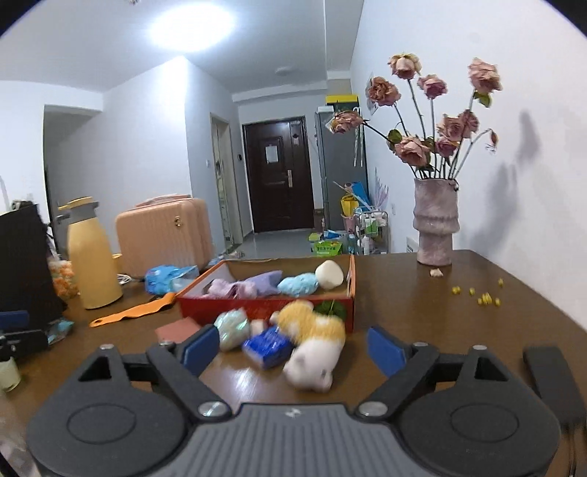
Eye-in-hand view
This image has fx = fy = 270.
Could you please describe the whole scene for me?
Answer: The photo shows a brown tabletop in a bright, white-walled room, with soft-looking items in and around an open box. Other things stand around the table, and a dark door is visible at the far end of the room. Black gripper parts reach in from the bottom of the view.
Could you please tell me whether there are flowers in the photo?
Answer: Yes, there are.
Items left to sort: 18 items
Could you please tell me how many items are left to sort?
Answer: There are 18 items left to sort.
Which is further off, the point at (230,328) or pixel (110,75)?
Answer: Pixel (110,75).
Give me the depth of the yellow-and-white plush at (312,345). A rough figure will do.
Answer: 341 millimetres.
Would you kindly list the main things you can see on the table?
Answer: I can see a vase of dusty pink flowers, an open box of soft-looking items, more soft items in front of it, a pale yellow jug-like container, a peach-coloured case and an orange strip-like object.
